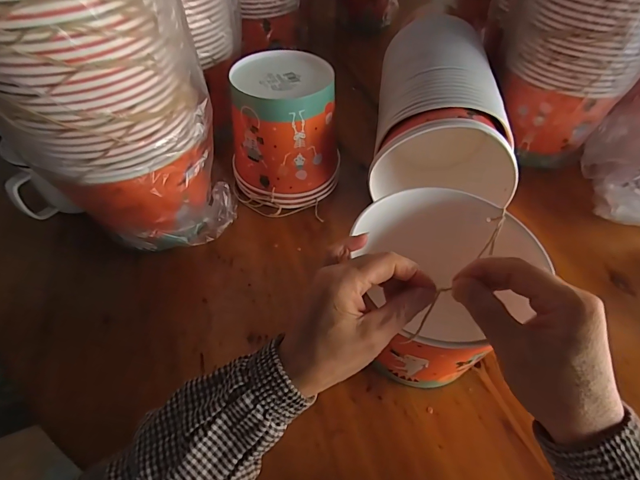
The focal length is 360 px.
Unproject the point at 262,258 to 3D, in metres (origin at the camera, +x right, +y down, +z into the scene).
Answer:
(-0.074, 0.023, 0.465)

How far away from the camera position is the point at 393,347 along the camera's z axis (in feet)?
1.012

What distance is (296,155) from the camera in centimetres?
46.4

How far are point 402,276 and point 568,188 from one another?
1.400 ft

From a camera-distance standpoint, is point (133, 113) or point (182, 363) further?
point (182, 363)

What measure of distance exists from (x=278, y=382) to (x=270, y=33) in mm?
642

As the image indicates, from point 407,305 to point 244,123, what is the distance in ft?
1.054

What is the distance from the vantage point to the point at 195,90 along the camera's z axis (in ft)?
1.222

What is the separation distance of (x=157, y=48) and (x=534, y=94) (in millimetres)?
476

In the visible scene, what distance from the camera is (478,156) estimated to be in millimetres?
505

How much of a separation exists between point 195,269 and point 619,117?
632 mm

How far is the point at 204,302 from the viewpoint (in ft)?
1.398

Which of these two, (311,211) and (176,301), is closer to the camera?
(176,301)

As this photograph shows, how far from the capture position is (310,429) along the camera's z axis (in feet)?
1.115

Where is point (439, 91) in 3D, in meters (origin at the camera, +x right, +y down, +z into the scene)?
(0.139, -0.172, 0.421)

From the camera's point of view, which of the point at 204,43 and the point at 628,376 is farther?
the point at 204,43

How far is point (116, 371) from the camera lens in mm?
377

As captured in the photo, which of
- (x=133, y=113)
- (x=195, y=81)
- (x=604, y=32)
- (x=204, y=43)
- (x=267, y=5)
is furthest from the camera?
(x=267, y=5)

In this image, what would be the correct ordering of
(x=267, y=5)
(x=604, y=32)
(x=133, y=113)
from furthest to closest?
(x=267, y=5) > (x=604, y=32) > (x=133, y=113)

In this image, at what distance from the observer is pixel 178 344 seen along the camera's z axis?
1.294ft

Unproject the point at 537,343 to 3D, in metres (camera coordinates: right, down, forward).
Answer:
(0.126, 0.060, 0.210)

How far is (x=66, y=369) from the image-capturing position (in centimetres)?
37.3

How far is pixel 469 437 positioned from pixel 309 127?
0.373 m
